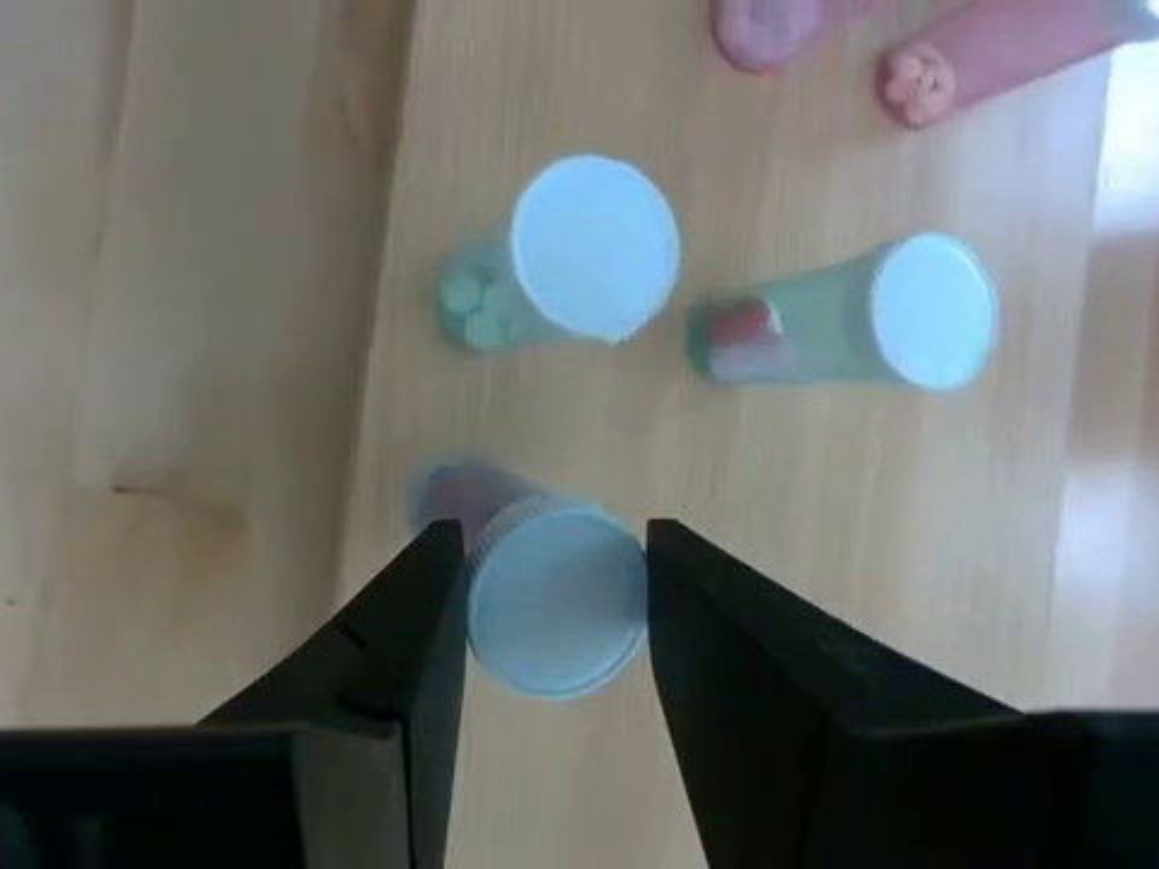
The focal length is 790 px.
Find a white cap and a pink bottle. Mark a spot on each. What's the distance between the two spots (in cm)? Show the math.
White cap: at (595, 230), depth ≈ 11.2 cm
Pink bottle: at (998, 44), depth ≈ 17.2 cm
Difference in the image plane ≈ 11.2 cm
Depth difference = 17.2 − 11.2 = 6.0 cm
Total distance = √(difference in the image plane² + depth difference²) = √(11.2² + 6.0²) = 12.7 cm
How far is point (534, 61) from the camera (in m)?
0.173
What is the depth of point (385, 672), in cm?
6.5
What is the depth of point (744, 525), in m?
0.188
